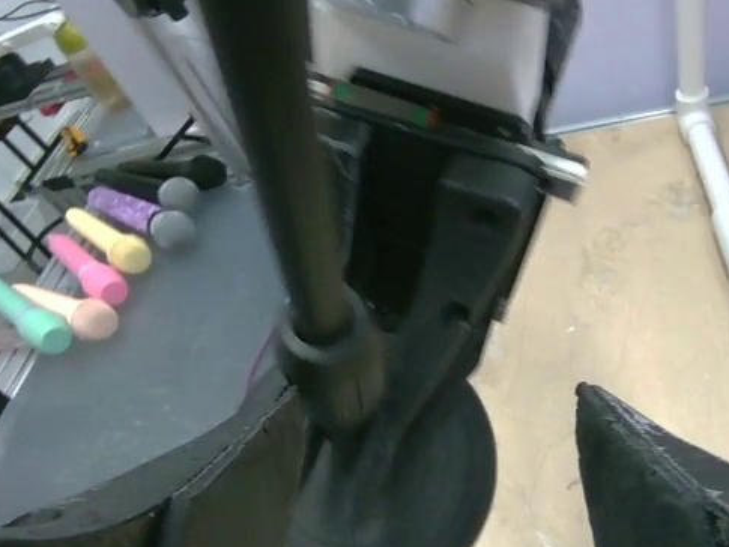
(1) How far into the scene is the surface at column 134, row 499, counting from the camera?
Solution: 8.3 cm
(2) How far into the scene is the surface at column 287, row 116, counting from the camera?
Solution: 8.2 cm
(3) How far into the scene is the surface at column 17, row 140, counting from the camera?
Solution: 218.1 cm
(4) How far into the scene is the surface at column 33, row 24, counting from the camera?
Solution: 152.5 cm
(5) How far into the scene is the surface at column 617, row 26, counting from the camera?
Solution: 71.4 cm
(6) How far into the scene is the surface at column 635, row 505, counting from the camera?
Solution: 9.7 cm
